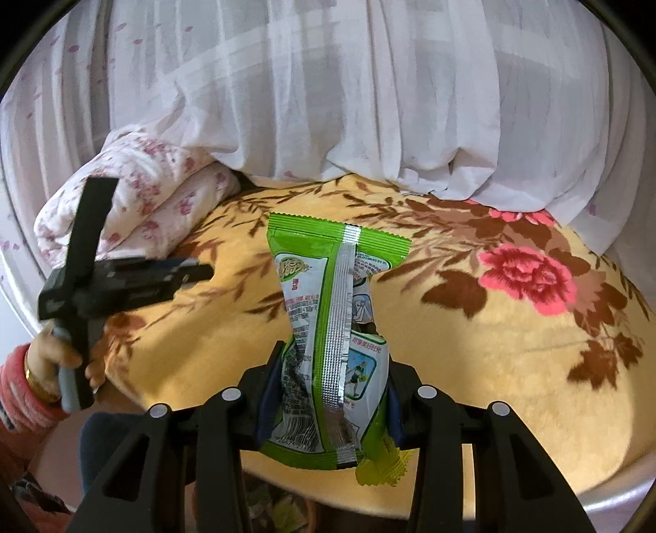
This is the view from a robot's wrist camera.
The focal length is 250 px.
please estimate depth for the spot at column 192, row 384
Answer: 23.9 centimetres
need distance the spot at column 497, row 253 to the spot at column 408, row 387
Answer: 39.7 centimetres
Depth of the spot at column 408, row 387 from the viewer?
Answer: 8.3 centimetres
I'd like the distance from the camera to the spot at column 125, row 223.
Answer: 35.9 centimetres
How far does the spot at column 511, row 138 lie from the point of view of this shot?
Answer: 38.2 centimetres
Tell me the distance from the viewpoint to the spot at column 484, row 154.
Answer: 40.1 centimetres
